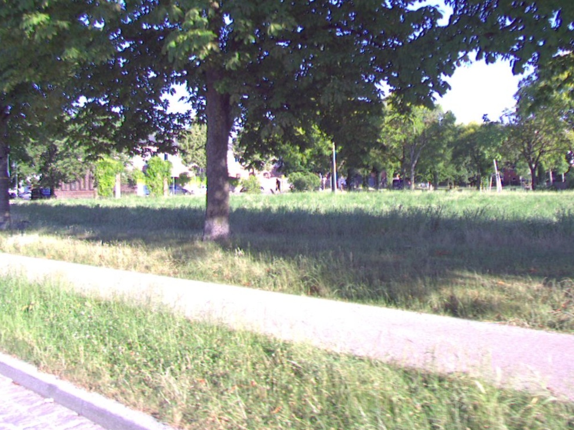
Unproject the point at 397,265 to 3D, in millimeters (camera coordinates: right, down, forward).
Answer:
(1606, 711, 8511)

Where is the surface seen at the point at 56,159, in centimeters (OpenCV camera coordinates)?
(-2503, -589, 6399)

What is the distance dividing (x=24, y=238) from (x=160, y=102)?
6.66 meters

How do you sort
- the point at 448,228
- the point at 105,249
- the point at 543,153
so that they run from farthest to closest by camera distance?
the point at 543,153, the point at 448,228, the point at 105,249

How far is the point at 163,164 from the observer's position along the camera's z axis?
179 ft

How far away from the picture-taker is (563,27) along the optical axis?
7.87 metres

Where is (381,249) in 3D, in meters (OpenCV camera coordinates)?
(1.69, 0.59, 10.40)

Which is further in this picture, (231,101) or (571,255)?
(231,101)

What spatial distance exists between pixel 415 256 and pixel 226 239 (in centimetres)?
426

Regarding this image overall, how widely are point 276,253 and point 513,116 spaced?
39.2 m

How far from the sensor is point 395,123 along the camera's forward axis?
1483 cm

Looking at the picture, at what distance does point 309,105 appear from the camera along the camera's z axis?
13.6 meters

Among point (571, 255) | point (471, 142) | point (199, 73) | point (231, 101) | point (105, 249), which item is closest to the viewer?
point (571, 255)

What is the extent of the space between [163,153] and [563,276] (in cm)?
1096

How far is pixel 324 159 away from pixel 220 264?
4148cm

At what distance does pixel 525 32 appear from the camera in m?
8.38

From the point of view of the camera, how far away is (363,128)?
11.2 m

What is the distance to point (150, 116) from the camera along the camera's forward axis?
49.2 feet

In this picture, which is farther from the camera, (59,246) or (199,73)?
(59,246)

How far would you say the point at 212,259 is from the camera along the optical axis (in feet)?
33.6

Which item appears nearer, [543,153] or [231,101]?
[231,101]

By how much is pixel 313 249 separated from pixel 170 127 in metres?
6.69

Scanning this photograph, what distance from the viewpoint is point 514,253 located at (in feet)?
29.4
